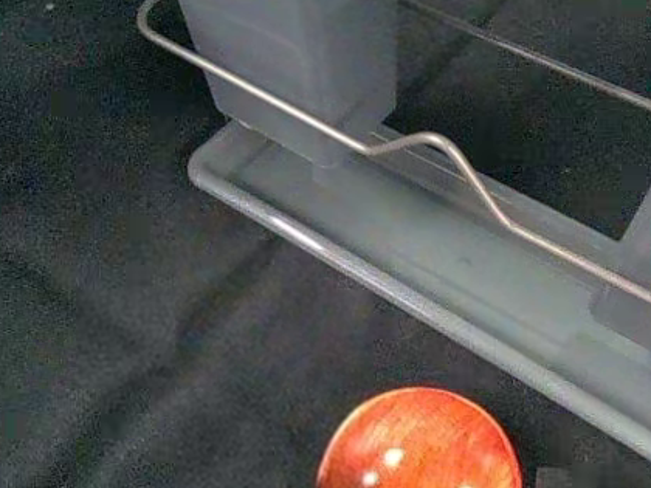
* **distance from camera to the point at 439,485:** 173 millimeters.
* **depth to the point at 33,273:** 252 millimeters.
* **the point at 597,302 depth from viewpoint:** 171 millimeters.
* **dist the point at 33,273 to the point at 315,192:** 117 millimeters.
* **the point at 315,192 vs the point at 293,388 nearer:** The point at 293,388.
* **direct distance the point at 597,302–the point at 385,169:** 112 millimeters.
* **camera depth of the point at 138,326:** 235 millimeters.
